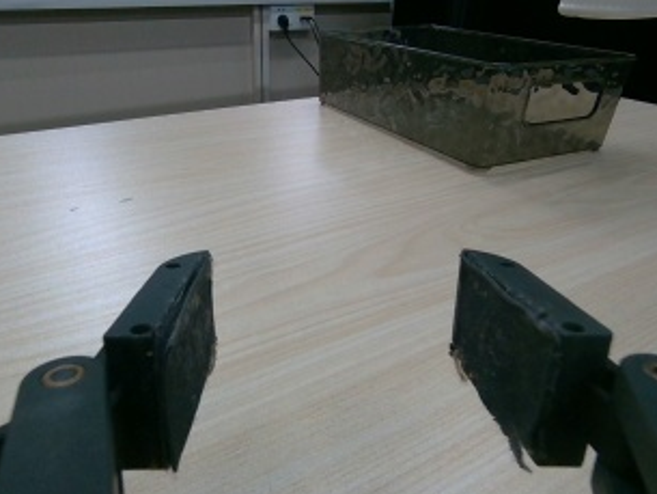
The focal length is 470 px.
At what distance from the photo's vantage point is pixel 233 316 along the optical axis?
0.21 m

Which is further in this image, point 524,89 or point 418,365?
point 524,89

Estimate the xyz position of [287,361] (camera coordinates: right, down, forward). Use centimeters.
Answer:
(-1.7, 4.6, 18.8)

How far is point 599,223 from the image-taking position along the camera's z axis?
0.31 meters

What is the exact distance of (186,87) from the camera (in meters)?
1.55

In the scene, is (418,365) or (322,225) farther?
(322,225)

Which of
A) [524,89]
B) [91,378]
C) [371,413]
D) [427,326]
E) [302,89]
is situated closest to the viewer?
[91,378]

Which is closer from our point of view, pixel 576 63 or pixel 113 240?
pixel 113 240

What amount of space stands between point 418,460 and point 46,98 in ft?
5.09

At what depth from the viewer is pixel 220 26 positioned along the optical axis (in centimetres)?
152.9

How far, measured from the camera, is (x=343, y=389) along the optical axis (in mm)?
177

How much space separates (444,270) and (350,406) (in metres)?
0.11

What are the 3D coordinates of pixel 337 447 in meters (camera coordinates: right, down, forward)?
(0.003, 0.067, 0.155)

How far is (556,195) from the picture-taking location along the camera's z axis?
0.34 meters

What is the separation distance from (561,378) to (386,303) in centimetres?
15.4

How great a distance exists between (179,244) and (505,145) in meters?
0.26

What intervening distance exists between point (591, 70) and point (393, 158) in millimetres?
162

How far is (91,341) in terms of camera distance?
191mm

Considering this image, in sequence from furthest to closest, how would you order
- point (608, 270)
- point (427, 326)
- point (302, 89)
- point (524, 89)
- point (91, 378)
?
1. point (302, 89)
2. point (524, 89)
3. point (608, 270)
4. point (427, 326)
5. point (91, 378)

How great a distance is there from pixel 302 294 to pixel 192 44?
150.9cm

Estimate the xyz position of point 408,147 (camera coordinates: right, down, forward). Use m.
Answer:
(0.070, -0.088, 0.420)

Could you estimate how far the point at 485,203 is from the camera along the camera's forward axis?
0.33 meters

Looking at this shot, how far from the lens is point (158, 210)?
297 mm
